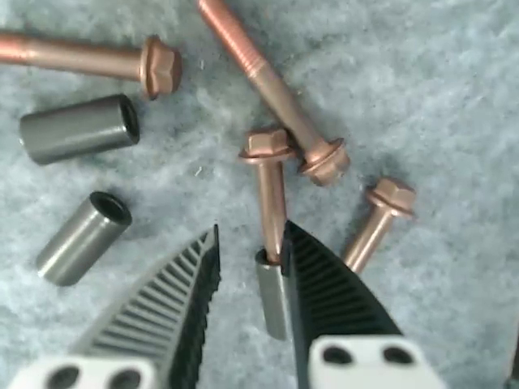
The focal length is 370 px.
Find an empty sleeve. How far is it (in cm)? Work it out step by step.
Pixel: (77, 129)
Opposite edges: (21, 142), (136, 117)
Apparent span = √((136 - 21)² + (142 - 117)²) = 118 px
Actual span ≈ 3.7 cm
Depth = focal length · actual span / apparent span = 370 · 3.7 / 118 = 11.6 cm
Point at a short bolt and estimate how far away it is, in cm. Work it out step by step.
Pixel: (375, 223)
Opposite edges: (343, 253), (405, 184)
Apparent span = √((405 - 343)² + (253 - 184)²) = 93 px
Actual span ≈ 3.6 cm
Depth = focal length · actual span / apparent span = 370 · 3.6 / 93 = 14.3 cm
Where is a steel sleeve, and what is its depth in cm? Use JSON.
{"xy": [273, 296], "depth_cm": 14.3}
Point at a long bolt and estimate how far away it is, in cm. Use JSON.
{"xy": [259, 77], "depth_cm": 11.8}
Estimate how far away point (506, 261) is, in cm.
15.4
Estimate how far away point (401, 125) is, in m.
0.132
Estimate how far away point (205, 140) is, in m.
0.132
